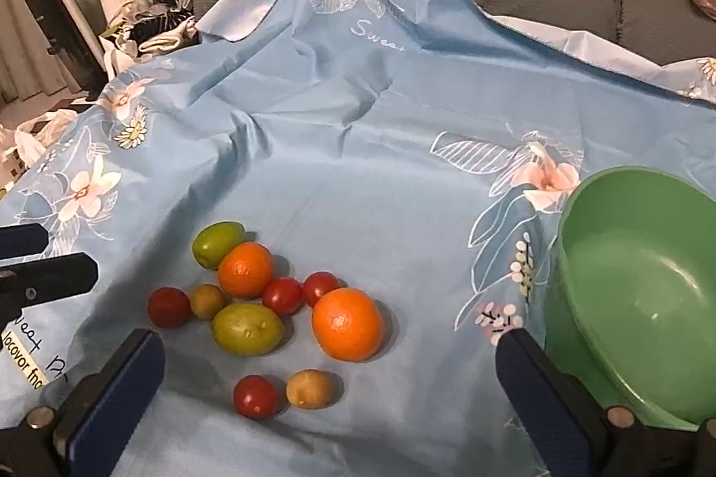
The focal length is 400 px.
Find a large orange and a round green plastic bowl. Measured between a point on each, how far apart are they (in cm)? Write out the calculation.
Large orange: at (345, 317), depth: about 22.5 cm
Round green plastic bowl: at (665, 315), depth: about 22.4 cm
Gap across the image: about 25.3 cm
Depth gap = 22.5 - 22.4 = 0.1 cm
Straight-line distance = sqrt(gap across the image^2 + depth gap^2) = sqrt(25.3^2 + 0.1^2) = 25.3 cm
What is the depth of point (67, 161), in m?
0.419
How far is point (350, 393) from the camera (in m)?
0.228
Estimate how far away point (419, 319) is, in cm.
25.9
